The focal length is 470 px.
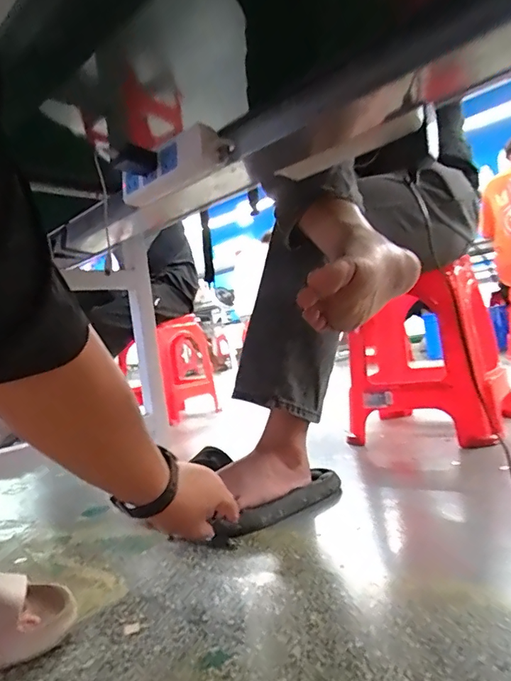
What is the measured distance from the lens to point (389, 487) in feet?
3.078

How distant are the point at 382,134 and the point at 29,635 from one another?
68.2 cm

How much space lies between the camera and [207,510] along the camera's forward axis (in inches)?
21.41

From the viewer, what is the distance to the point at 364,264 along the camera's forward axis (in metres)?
0.467

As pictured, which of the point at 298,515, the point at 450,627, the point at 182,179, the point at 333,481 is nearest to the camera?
the point at 450,627

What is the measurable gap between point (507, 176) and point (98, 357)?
2514 millimetres

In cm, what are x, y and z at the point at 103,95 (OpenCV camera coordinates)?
(-35.0, -56.3, 108.0)

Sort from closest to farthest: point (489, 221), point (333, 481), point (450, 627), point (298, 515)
point (450, 627)
point (298, 515)
point (333, 481)
point (489, 221)

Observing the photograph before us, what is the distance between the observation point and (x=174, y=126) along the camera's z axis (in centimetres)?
202.5

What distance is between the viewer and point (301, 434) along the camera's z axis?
827 mm

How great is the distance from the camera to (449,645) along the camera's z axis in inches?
16.00

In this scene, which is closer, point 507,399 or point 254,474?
point 254,474

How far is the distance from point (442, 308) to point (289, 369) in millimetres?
416

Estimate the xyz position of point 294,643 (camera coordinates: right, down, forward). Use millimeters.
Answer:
(36, 278, 432)

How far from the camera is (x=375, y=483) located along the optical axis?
96.7 centimetres

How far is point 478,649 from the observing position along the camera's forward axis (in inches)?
15.57

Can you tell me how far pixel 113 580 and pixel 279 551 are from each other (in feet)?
0.712

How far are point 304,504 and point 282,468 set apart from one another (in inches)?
2.57

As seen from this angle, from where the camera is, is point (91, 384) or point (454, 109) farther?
point (454, 109)

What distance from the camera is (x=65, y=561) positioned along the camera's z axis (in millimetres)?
670

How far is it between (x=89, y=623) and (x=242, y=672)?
198 millimetres

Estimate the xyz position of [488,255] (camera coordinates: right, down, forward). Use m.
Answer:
(1.241, -0.455, 2.502)

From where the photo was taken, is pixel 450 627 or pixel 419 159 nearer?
pixel 450 627
